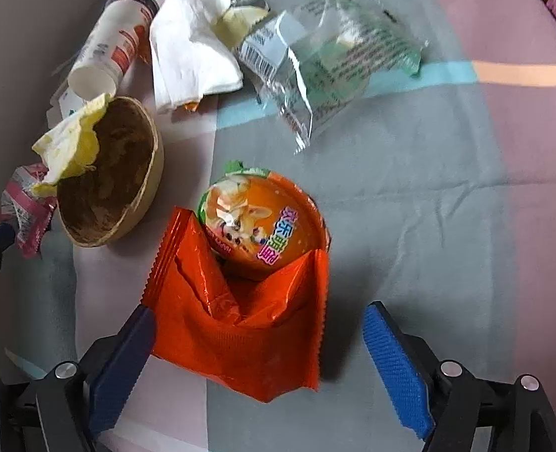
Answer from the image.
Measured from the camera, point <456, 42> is 134 mm away.
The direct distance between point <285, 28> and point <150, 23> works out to 168 mm.
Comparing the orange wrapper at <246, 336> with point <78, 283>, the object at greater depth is point <78, 283>.
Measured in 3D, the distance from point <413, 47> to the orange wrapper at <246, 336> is 166 mm.
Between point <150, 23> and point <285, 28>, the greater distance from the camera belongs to point <150, 23>.
